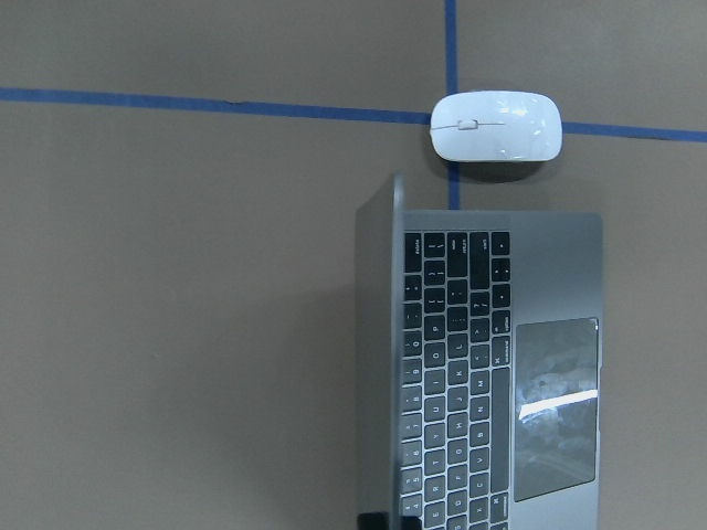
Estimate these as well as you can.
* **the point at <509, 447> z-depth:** 36.6 cm
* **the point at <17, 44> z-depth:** 38.3 cm
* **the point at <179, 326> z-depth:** 38.8 cm
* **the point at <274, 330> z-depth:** 39.8 cm
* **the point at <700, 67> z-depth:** 47.2 cm
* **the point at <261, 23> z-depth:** 41.4 cm
